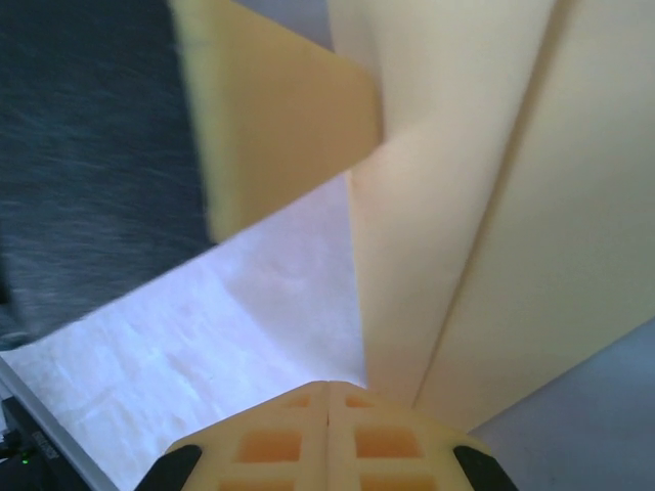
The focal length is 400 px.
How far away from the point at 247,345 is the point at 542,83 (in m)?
0.105

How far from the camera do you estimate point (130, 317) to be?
6.96 inches

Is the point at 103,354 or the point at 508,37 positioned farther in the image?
the point at 103,354

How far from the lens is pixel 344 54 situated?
0.084 metres

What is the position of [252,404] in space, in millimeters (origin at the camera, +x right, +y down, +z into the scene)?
(-25, 51, 133)

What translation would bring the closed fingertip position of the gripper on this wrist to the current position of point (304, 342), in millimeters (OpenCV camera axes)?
(-7, -10, 18)

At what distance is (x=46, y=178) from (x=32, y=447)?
36.1 centimetres

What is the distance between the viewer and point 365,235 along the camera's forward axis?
0.091 meters

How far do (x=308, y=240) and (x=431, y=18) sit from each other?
5.5cm

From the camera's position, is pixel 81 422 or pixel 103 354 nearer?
pixel 103 354

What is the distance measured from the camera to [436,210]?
79 mm

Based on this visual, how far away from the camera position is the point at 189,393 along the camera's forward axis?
0.519 ft

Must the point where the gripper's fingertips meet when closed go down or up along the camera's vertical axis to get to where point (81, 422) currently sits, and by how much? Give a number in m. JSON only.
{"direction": "down", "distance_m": 0.076}

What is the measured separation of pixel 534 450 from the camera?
7.7 cm

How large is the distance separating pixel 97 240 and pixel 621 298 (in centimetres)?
7.6

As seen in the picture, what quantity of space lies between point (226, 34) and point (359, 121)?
0.118ft

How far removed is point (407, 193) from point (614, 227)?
36 millimetres

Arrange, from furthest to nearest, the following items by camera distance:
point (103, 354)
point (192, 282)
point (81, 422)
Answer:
point (81, 422) → point (103, 354) → point (192, 282)

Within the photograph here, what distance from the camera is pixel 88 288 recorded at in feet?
0.157

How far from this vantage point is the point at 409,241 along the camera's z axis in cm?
8.4

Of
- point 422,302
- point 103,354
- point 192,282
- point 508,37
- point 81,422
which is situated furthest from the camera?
point 81,422

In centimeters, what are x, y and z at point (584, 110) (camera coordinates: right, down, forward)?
(3.9, -2.1, 6.1)

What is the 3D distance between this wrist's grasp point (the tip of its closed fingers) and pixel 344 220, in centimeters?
4.2

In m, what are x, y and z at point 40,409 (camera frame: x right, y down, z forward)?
(-0.224, 0.124, 0.310)

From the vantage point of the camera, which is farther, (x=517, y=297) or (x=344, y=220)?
(x=344, y=220)

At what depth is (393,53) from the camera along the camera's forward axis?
0.255 feet

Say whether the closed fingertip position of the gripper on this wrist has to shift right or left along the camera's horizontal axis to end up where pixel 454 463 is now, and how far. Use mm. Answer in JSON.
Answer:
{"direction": "right", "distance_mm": 18}
